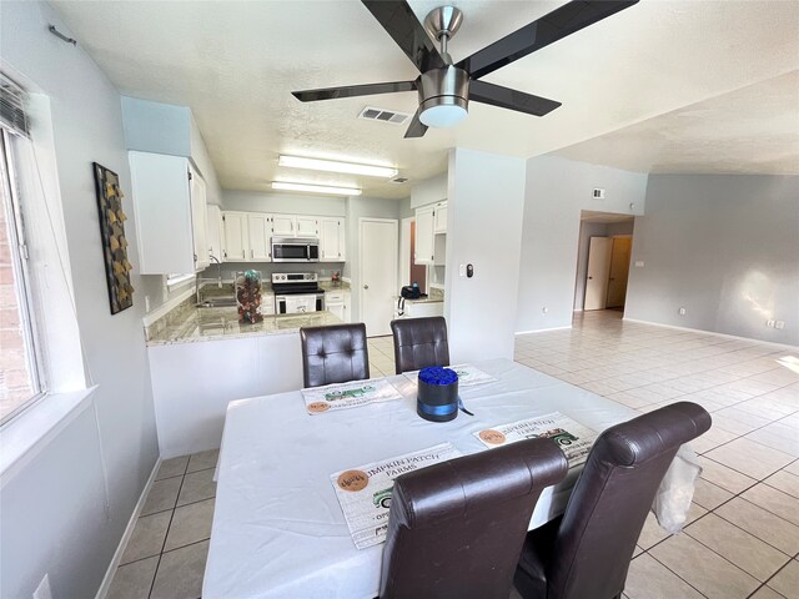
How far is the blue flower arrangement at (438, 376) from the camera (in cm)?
147.7
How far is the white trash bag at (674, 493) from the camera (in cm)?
122.1
